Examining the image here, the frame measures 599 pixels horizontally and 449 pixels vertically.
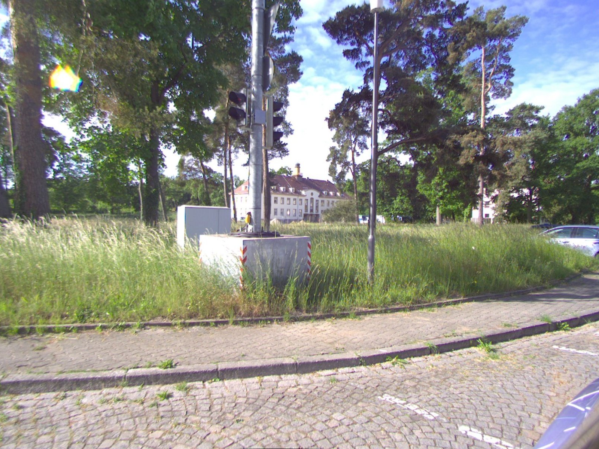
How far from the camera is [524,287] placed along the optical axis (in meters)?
8.05

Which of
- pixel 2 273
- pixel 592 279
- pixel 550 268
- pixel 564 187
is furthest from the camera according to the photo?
pixel 564 187

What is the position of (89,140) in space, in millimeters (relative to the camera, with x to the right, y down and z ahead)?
(-8532, -3292, 14658)

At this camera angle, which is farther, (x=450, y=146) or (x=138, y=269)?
(x=450, y=146)

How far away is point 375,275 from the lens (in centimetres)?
656

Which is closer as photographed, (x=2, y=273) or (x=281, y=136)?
(x=2, y=273)

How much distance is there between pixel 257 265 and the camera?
18.4 feet

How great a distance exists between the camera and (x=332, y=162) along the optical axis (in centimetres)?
7029

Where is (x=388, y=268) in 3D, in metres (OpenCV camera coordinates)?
(1.73, 0.83, 7.32)

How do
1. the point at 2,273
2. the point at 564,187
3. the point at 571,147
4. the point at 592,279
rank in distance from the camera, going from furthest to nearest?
1. the point at 571,147
2. the point at 564,187
3. the point at 592,279
4. the point at 2,273

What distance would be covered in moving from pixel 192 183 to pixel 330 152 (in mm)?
25832

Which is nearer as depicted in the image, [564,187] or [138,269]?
[138,269]

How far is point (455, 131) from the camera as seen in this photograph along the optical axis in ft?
56.0

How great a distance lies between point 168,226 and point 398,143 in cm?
1443

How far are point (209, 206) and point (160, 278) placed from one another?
9.27 feet

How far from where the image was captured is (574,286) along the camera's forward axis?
8.72 meters

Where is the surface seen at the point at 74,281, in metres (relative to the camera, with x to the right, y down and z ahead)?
(-3.34, 0.81, 5.35)

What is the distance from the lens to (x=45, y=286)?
4.96 metres

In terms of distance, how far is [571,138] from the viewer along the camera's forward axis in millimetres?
74451

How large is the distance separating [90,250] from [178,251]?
5.20ft

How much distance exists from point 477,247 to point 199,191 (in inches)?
1987

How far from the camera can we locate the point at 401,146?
2359 centimetres

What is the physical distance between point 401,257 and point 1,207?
42.7 ft
